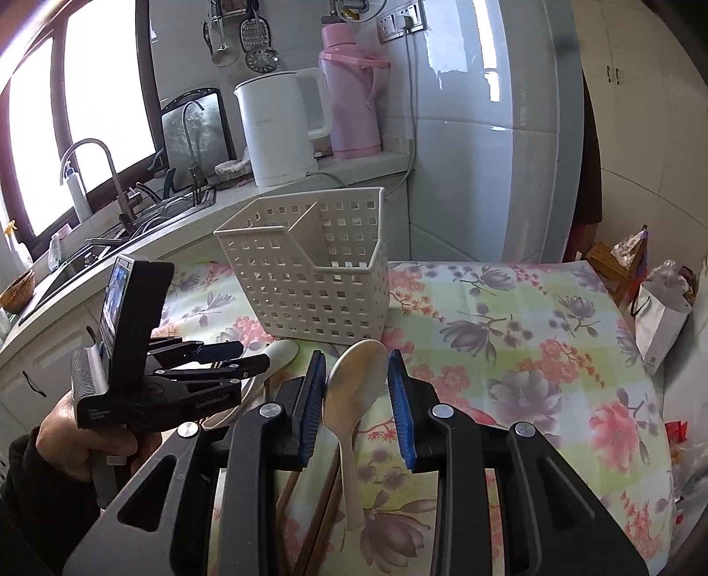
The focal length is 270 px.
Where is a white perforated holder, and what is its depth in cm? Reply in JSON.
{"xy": [308, 261], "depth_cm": 22.3}
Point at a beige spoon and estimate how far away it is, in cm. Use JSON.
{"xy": [357, 376], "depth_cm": 13.2}
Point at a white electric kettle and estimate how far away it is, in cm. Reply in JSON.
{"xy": [274, 117], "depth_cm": 45.1}
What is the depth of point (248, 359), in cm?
22.5
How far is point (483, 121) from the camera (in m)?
0.384
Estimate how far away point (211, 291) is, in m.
0.420
